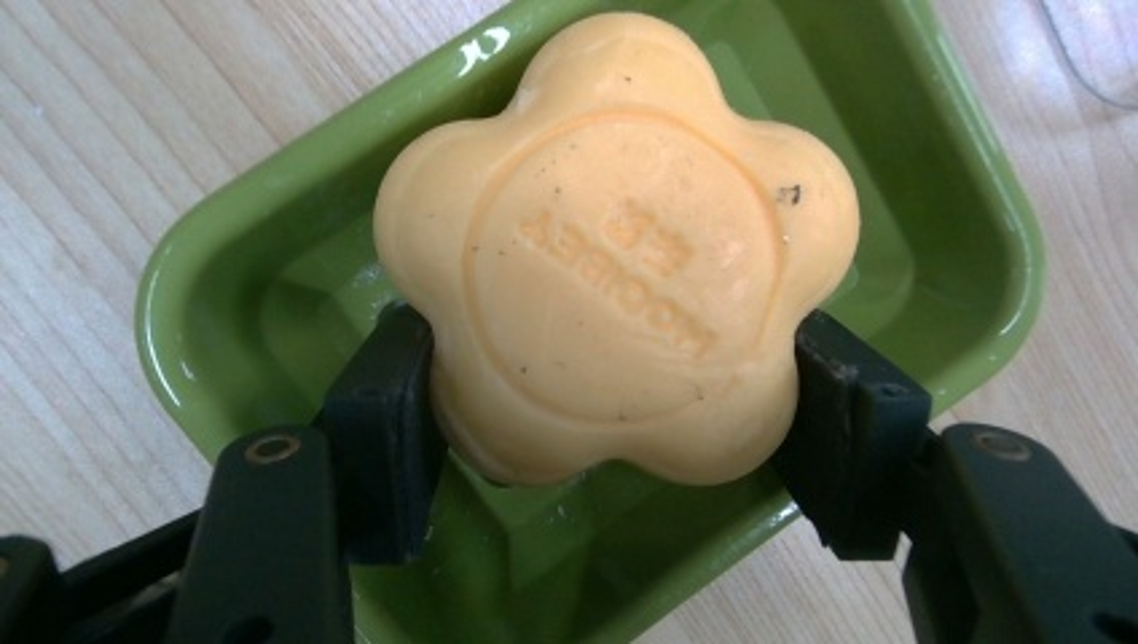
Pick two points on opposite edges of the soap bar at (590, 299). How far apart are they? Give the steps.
Real size ≈ 5.7 cm
Endpoints: (439, 413), (808, 136)
Size in pixels = √((808 - 439)² + (413 - 136)²) = 461 px
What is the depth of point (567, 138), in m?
0.063
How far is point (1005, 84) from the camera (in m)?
0.133
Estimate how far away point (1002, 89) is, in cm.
13.3
